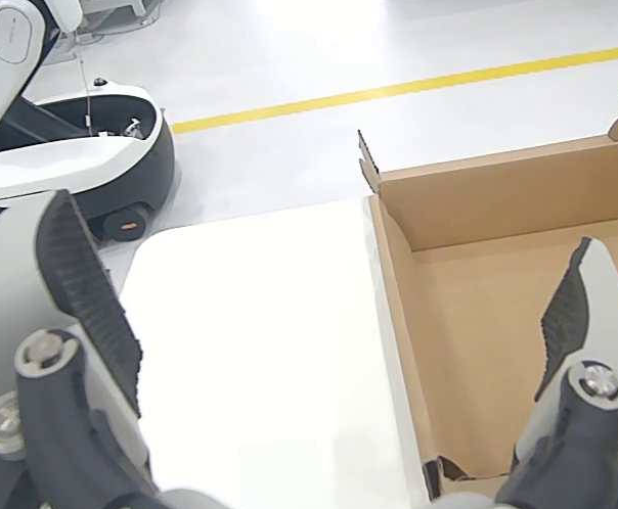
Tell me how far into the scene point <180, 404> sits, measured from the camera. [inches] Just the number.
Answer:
14.2
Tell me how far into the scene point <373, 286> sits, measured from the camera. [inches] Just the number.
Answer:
16.2
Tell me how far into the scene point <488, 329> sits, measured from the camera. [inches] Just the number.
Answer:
13.6
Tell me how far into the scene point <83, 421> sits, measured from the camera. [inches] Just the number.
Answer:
3.1
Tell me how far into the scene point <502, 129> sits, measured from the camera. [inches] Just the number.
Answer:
67.4
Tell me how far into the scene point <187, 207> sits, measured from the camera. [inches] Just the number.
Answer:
67.5
